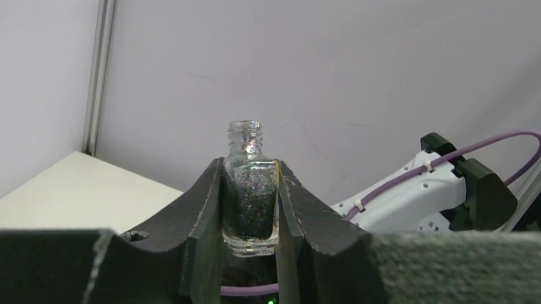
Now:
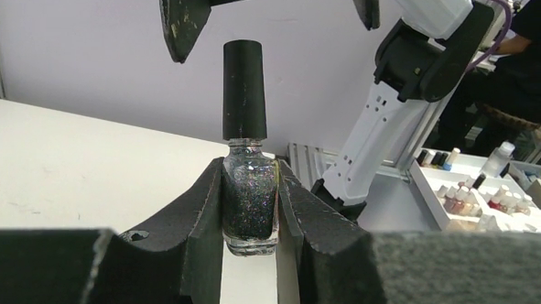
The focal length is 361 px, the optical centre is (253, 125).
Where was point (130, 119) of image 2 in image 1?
hidden
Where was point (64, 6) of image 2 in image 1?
[165, 88]
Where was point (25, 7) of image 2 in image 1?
[133, 85]
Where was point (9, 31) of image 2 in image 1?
[114, 102]
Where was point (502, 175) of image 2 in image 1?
out of view
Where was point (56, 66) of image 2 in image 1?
[144, 135]
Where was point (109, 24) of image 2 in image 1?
[199, 107]
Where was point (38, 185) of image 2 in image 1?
hidden
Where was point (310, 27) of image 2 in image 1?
[380, 134]
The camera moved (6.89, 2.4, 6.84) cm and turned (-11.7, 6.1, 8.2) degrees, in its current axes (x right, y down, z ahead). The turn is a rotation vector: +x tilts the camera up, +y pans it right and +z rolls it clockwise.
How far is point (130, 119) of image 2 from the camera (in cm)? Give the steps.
Same point in image 1: hidden, so can't triangulate
Depth by eye ≈ 90.6 cm
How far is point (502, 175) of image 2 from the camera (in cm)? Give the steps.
Same point in image 1: out of view, so can't triangulate
Depth by eye ≈ 97.7 cm
